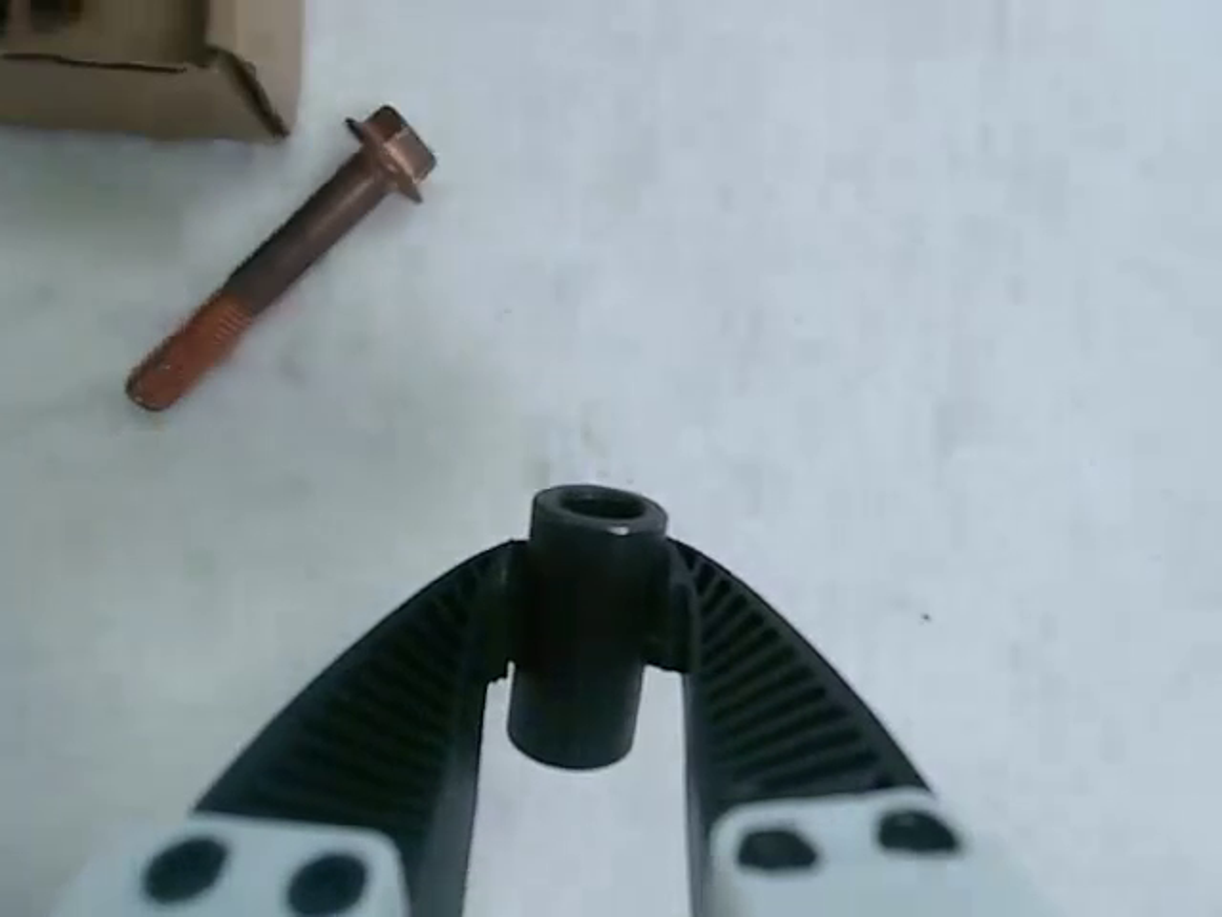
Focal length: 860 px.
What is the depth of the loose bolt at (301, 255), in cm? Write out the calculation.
True span: about 7.4 cm
Opposite edges: (175, 402), (412, 127)
Span in pixels = sqrt((412 - 175)^2 + (402 - 127)^2) = 363 px
Distance = focal length * true span / span in pixels = 860 * 7.4 / 363 = 17.5 cm
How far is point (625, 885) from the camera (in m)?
0.181
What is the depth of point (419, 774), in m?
0.087
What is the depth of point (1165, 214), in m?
0.191
